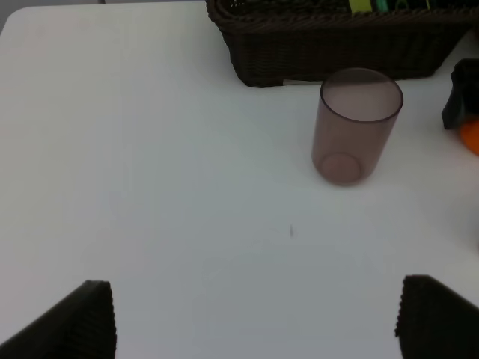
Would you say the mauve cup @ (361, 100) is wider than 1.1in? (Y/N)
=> Y
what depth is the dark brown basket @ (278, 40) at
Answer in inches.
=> 18.7in
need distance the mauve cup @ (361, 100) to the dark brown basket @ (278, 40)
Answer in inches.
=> 4.6in
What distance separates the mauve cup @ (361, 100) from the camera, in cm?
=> 41.2cm
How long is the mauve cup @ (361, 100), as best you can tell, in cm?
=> 11.0cm
